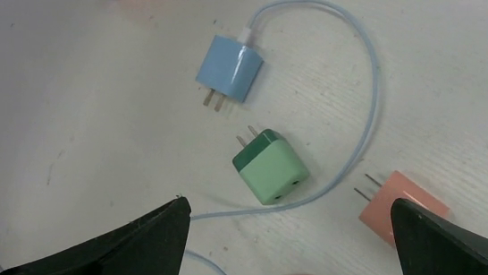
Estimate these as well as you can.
Q: If the gripper needs to reach the pink charger, does it go left or right from the camera's viewpoint?
A: right
Q: On a slide of this picture viewed from its printed side, which way from the green plug is the pink charger, right or left?
A: right
